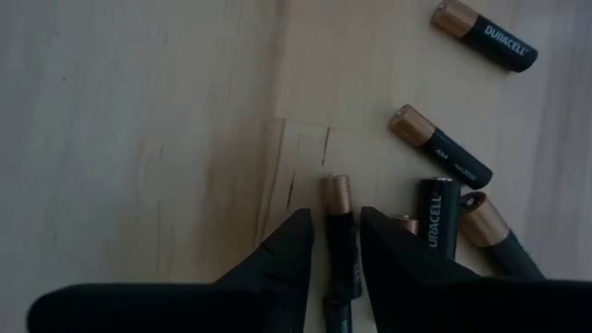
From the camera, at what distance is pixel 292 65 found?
107 millimetres

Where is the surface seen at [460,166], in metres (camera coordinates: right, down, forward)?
(0.059, 0.000, 0.109)

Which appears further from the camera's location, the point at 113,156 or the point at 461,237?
the point at 461,237

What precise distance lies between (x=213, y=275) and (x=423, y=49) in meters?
0.11

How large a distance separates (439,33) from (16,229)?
161mm

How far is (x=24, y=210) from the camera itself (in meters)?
0.09

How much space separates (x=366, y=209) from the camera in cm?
10.1

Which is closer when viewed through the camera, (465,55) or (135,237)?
(135,237)

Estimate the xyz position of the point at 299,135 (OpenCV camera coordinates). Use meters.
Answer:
(0.001, -0.011, 0.107)

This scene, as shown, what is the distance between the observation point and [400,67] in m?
0.11

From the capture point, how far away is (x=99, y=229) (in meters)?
0.10

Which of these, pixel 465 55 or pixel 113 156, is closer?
pixel 113 156

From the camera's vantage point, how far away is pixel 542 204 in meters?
0.12

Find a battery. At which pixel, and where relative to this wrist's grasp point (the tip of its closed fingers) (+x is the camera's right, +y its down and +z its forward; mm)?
(339, 223), offset (4, 1, -4)

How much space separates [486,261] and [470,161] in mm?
41

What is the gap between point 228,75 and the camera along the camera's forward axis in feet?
0.34

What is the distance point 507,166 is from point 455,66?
4.6 cm

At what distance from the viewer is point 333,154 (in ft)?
0.36
